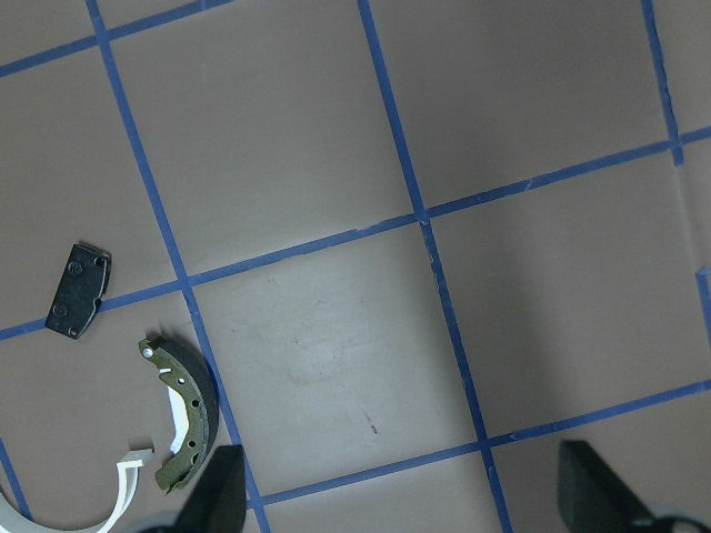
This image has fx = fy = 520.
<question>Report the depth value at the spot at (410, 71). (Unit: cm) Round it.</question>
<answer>That's 47 cm.</answer>
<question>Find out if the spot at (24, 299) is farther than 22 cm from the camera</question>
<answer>yes</answer>
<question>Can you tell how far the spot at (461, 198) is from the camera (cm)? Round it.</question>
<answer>That's 49 cm.</answer>
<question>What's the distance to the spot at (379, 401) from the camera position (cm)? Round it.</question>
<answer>51 cm, roughly.</answer>
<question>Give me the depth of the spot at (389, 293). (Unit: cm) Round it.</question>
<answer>50 cm, roughly.</answer>
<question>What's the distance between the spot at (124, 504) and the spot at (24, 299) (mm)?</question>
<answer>I get 231 mm.</answer>
